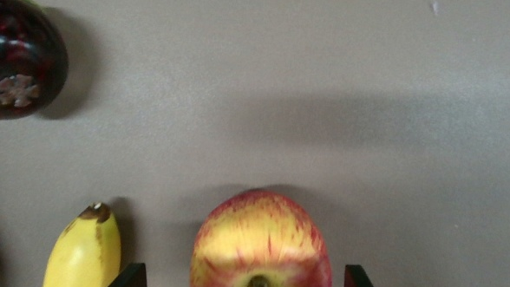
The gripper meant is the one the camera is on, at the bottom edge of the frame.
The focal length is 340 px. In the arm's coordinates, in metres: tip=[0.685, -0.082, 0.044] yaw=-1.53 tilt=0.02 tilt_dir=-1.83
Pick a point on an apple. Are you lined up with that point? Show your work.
Apple: pixel (260, 283)
Going straight down, the gripper lands at: (245, 283)
Error right in the image ≈ 0.008 m
Error up in the image ≈ 0.005 m
Image right, in the arm's axes = (cos(yaw), sin(yaw)) = (cos(-1.53), sin(-1.53)) = (0.041, -0.999)
Image up, in the arm's axes = (-sin(yaw), cos(yaw)) = (0.999, 0.041)
Move = error right × image right + error up × image up = 0.008 × (0.041, -0.999) + 0.005 × (0.999, 0.041) = (0.005, -0.008) m
Goal = tip + move = (0.685, -0.082) + (0.005, -0.008) = (0.690, -0.090) m
Length of the move = √(0.005² + (-0.008)²) = 0.009 m
Lined up (within 0.02 m)? 0.009 < 0.02, so yes
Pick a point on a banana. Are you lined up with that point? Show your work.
Banana: pixel (77, 266)
Going straight down, the gripper lands at: (245, 283)
Error right in the image ≈ -0.089 m
Error up in the image ≈ 0.006 m
Image right, in the arm's axes = (cos(yaw), sin(yaw)) = (cos(-1.53), sin(-1.53)) = (0.041, -0.999)
Image up, in the arm's axes = (-sin(yaw), cos(yaw)) = (0.999, 0.041)
Move = error right × image right + error up × image up = -0.089 × (0.041, -0.999) + 0.006 × (0.999, 0.041) = (0.002, 0.089) m
Goal = tip + move = (0.685, -0.082) + (0.002, 0.089) = (0.687, 0.007) m
Length of the move = √(0.002² + 0.089²) = 0.089 m
Lined up (within 0.02 m)? 0.089 ≥ 0.02, so no
